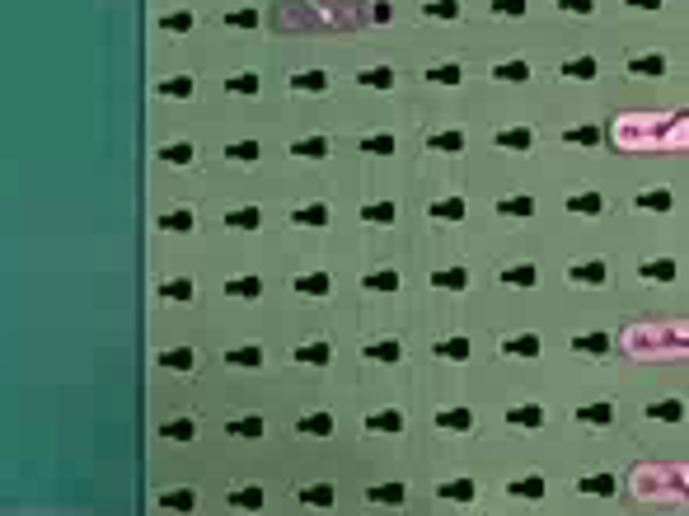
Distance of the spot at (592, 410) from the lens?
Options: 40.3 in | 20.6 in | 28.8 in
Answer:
28.8 in
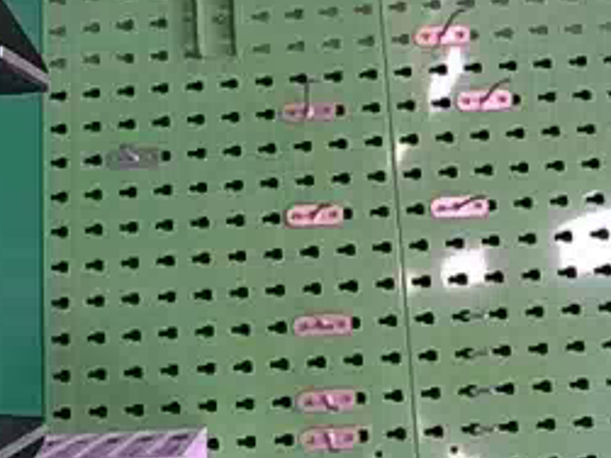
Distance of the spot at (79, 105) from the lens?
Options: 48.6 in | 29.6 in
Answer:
29.6 in
